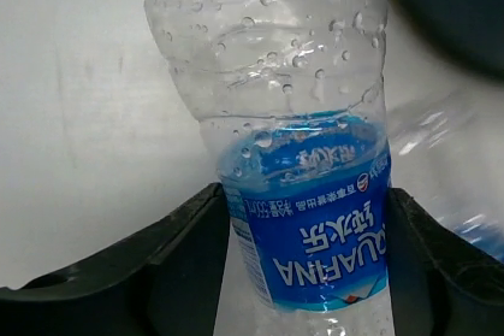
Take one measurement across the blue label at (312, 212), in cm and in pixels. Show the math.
True span ≈ 5.0 cm
Edge pixels: (302, 137), (326, 309)
Span in pixels = sqrt((326 - 302)^2 + (309 - 137)^2) = 174 px
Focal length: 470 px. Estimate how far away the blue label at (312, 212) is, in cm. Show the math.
Depth = focal length * true span / span in pixels = 470 * 5.0 / 174 = 13.5 cm
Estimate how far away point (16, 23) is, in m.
0.247
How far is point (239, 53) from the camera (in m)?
0.141
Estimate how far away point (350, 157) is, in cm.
13.1
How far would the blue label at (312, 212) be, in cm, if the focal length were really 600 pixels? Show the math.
Depth = focal length * true span / span in pixels = 600 * 5.0 / 174 = 17.2 cm
